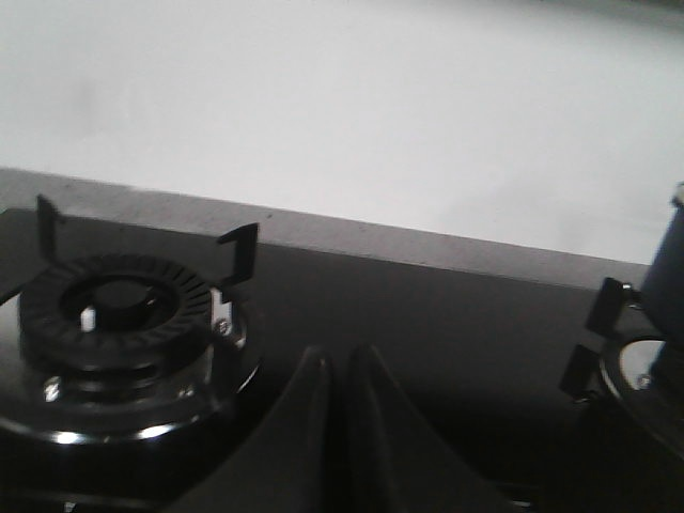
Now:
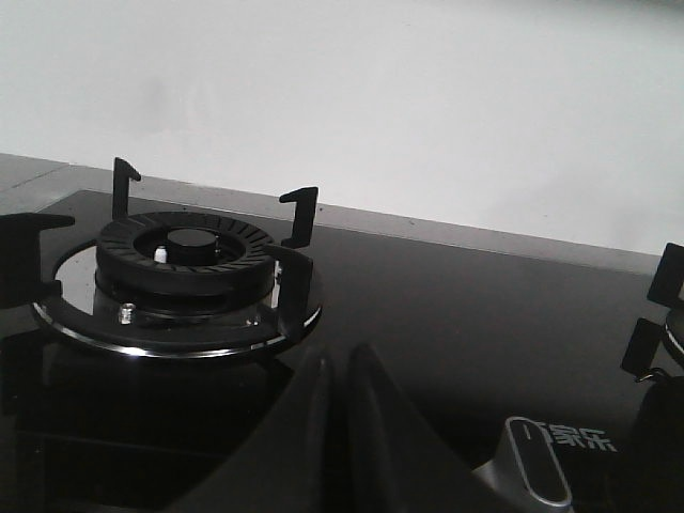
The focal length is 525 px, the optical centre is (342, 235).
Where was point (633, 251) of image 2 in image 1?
[577, 254]
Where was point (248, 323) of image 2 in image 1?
[182, 394]
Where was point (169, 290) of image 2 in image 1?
[96, 366]
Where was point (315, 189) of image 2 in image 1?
[255, 225]
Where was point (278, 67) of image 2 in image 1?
[221, 69]
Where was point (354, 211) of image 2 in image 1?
[304, 217]
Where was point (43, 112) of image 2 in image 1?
out of view
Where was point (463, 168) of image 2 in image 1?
[415, 174]
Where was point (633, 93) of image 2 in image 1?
[584, 102]
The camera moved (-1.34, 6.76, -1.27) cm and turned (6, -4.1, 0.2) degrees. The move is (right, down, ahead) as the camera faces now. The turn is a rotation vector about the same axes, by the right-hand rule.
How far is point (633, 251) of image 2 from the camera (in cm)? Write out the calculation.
In image 1: (577, 254)
Lens distortion: small
With the camera's turn undone = (577, 254) rotated by (-6, 4.1, -0.2) degrees = (626, 310)
Shift in y = 310 - 251 = 59 px
Pixels from centre = 310 - 235 = 75 px
Depth = (focal length * move down - pixels from centre * move ahead) / shift = (525 * 6.76 - 75 * (-1.27)) / 59 = (3549 - (-95.25)) / 59 = 3644.25 / 59 = 61.8 cm
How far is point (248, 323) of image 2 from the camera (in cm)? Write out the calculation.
In image 1: (182, 394)
Lens distortion: small
With the camera's turn undone = (182, 394) rotated by (-6, 4.1, -0.2) degrees = (218, 453)
Shift in y = 453 - 323 = 130 px
Pixels from centre = 453 - 235 = 218 px
Depth = (focal length * move down - pixels from centre * move ahead) / shift = (525 * 6.76 - 218 * (-1.27)) / 130 = (3549 - (-276.86)) / 130 = 3825.86 / 130 = 29.4 cm
